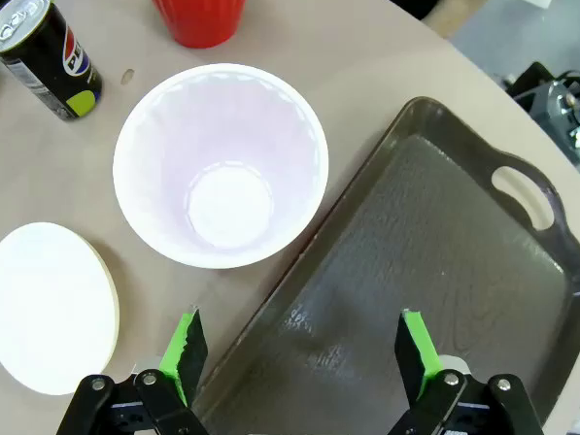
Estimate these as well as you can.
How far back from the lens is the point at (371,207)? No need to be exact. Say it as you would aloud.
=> ten inches
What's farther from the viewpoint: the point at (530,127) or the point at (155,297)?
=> the point at (530,127)
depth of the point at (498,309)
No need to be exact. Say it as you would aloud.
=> ten inches
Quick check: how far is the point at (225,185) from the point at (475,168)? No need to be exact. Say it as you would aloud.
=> eight inches
